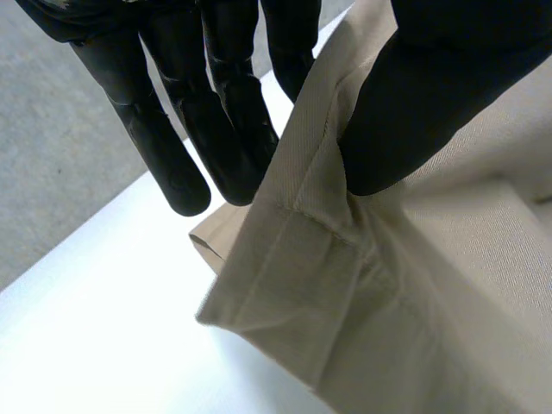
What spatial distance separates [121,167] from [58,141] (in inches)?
4.49

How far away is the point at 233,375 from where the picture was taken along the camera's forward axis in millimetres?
281

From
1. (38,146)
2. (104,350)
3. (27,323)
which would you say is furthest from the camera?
(38,146)

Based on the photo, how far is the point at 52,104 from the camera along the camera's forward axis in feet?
1.892

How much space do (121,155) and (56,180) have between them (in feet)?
0.395

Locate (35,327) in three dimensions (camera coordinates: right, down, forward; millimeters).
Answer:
(-332, 162, 461)

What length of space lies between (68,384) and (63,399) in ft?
0.056

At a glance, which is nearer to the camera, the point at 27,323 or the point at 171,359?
the point at 171,359

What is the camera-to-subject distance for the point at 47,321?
46.1cm

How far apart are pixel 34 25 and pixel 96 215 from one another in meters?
0.329

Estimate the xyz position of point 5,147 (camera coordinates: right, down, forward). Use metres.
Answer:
(-0.450, -0.103, 0.556)

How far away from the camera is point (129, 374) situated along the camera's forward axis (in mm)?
335

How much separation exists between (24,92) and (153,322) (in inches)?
18.16

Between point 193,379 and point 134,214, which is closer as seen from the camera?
point 193,379

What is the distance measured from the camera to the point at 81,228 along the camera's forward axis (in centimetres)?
63.6

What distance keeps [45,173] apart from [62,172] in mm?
26

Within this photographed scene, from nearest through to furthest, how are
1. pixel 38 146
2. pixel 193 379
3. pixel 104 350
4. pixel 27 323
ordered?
pixel 193 379
pixel 104 350
pixel 27 323
pixel 38 146

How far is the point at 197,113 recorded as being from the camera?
0.432ft

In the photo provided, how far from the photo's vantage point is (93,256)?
530mm

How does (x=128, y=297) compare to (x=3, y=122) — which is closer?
(x=128, y=297)

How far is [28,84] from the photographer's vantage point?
0.551 metres

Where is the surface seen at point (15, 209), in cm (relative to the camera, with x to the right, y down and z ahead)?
(-45.6, -0.1, 58.5)

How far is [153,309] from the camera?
0.378 metres
